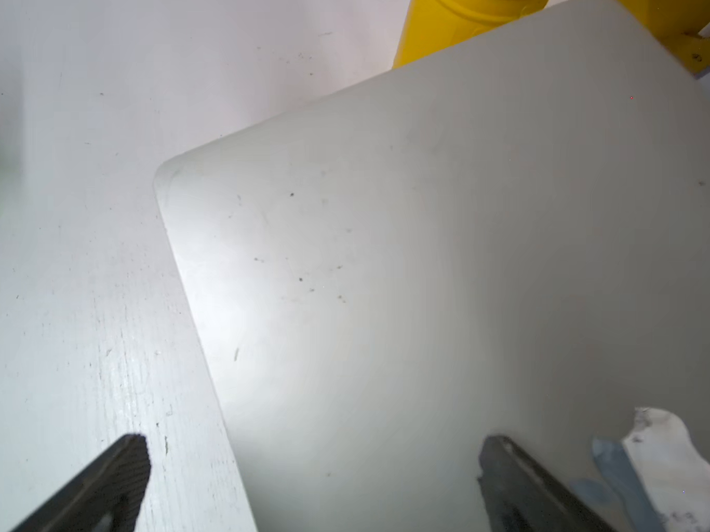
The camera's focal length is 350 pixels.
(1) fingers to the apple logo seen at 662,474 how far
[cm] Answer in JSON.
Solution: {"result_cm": 9.5}
